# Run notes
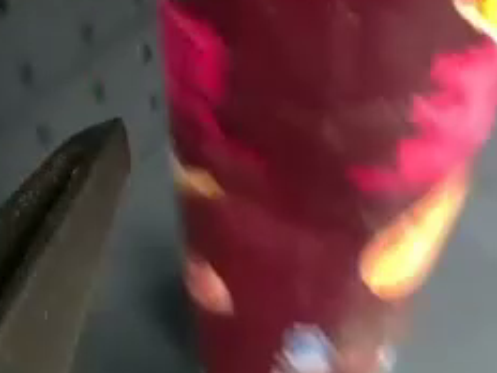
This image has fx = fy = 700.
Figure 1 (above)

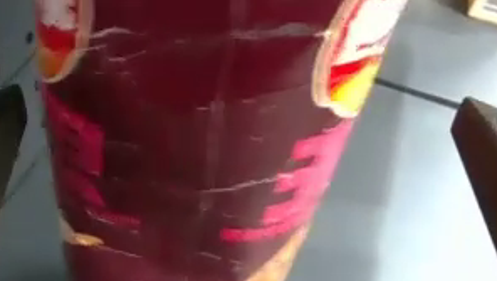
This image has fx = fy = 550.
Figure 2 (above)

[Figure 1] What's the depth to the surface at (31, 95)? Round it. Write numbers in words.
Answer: twenty-one centimetres
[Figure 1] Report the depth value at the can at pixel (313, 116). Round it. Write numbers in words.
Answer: twelve centimetres
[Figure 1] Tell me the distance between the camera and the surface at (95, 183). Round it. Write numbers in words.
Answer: twelve centimetres
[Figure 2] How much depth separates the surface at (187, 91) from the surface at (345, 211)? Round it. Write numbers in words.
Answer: fifteen centimetres
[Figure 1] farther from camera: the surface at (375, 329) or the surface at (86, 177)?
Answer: the surface at (375, 329)
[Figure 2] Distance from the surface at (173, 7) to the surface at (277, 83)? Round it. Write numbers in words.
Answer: two centimetres
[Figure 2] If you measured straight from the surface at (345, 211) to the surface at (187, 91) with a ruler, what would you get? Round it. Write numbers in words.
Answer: sixteen centimetres
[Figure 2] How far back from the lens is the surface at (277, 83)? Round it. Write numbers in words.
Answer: nine centimetres
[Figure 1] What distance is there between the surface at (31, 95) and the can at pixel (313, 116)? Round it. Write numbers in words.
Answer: twelve centimetres
